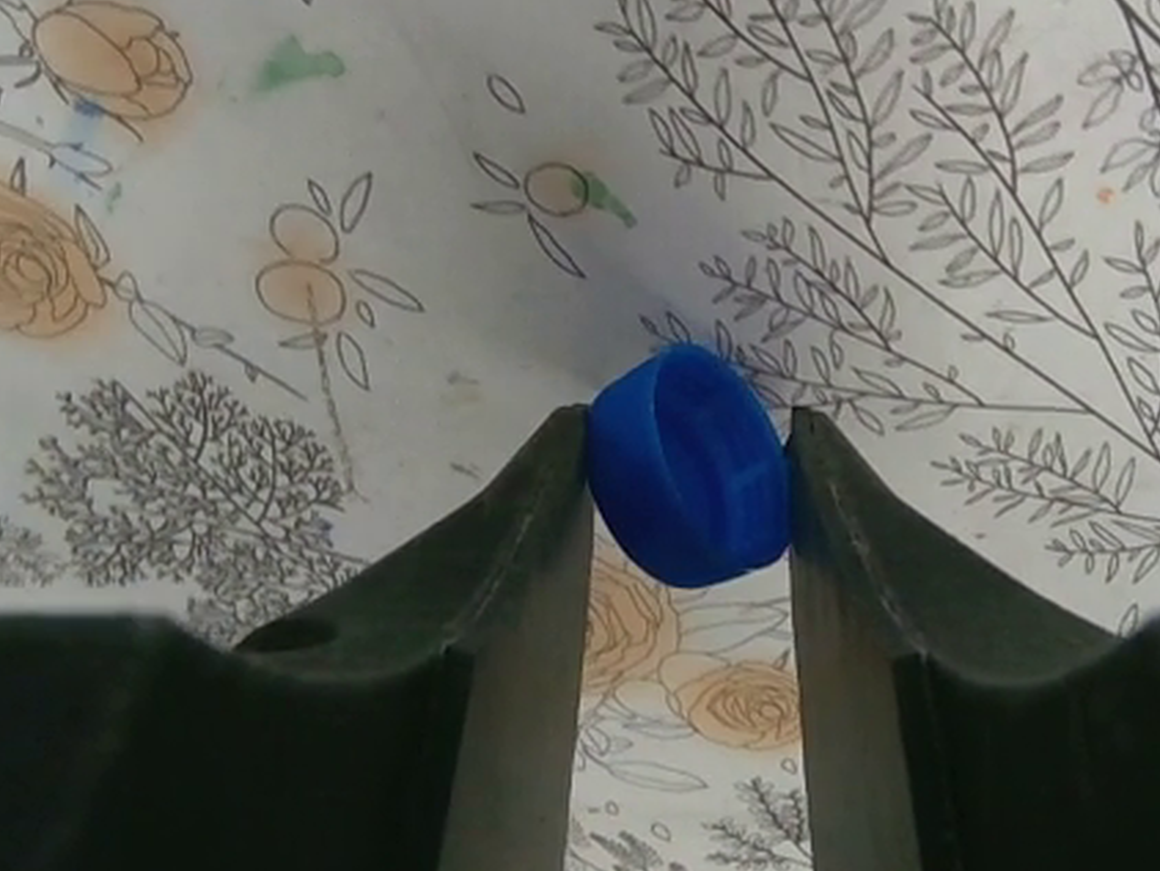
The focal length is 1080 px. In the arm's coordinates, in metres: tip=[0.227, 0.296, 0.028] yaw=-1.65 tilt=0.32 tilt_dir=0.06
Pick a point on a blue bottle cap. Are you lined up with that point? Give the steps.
Blue bottle cap: at (688, 471)
Going straight down, the gripper lands at: (694, 431)
Gap right in the picture ≈ 0.000 m
Gap up in the picture ≈ 0.000 m
Picture right, in the arm's axes = (cos(yaw), sin(yaw)) = (cos(-1.65), sin(-1.65)) = (-0.079, -0.997)
Picture up, in the arm's axes = (-sin(yaw), cos(yaw)) = (0.997, -0.079)
Move = gap right × picture right + gap up × picture up = 0.000 × (-0.079, -0.997) + 0.000 × (0.997, -0.079) = (0.000, 0.000) m
Target = tip + move = (0.227, 0.296) + (0.000, 0.000) = (0.227, 0.296) m
Length of the move = √(0.000² + 0.000²) = 0.000 m
Lined up (within 0.02 m)? 0.000 < 0.02, so yes
